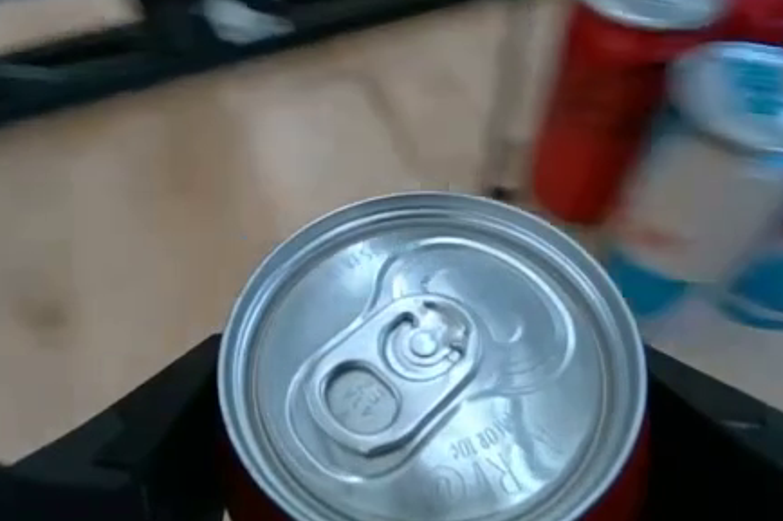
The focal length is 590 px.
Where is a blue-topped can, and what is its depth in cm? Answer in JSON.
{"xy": [762, 119], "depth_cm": 18.0}
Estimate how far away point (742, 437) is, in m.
0.067
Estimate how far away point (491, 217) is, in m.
0.091
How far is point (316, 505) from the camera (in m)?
0.072
